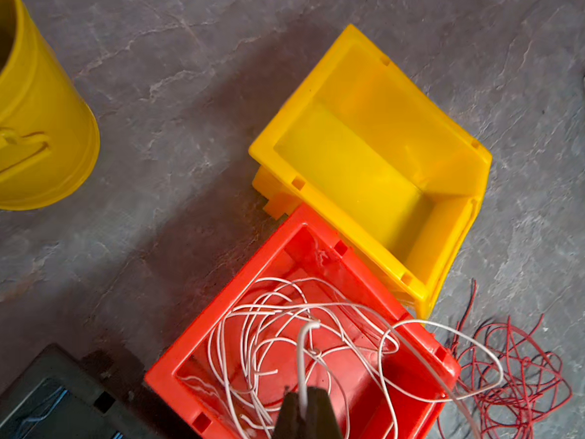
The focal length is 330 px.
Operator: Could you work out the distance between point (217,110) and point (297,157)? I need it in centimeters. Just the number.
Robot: 7.5
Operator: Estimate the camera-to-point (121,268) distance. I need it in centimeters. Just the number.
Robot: 23.8
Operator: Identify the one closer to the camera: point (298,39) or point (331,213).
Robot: point (331,213)
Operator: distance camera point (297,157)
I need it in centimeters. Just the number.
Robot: 28.4
